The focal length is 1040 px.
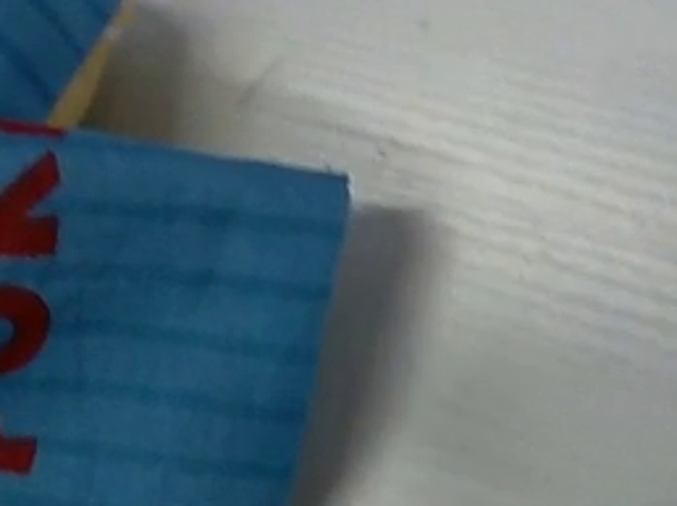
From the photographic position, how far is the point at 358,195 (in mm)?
211

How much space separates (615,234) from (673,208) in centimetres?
1.1

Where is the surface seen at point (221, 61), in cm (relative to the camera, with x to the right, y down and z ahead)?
(-2.5, -4.0, 22.7)

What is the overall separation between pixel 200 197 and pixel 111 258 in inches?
0.77

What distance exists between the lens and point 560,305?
19.3 centimetres

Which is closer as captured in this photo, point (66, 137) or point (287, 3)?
point (66, 137)

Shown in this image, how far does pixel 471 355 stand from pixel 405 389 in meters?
0.01

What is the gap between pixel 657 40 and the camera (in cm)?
19.1

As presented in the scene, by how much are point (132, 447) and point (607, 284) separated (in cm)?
9.2

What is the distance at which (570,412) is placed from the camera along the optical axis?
0.19m

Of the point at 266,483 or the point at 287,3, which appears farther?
the point at 287,3

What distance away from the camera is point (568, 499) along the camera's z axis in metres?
0.19

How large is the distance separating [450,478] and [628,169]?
0.07m

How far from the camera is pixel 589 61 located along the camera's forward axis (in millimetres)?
195

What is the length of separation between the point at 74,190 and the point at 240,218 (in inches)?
1.18

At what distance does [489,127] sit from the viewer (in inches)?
7.95

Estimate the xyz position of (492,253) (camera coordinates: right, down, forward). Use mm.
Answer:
(29, 0, 199)

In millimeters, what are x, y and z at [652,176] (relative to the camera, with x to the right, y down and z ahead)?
(55, -13, 189)

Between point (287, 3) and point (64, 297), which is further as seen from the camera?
point (287, 3)

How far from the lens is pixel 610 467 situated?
0.19m

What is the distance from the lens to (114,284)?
0.19m
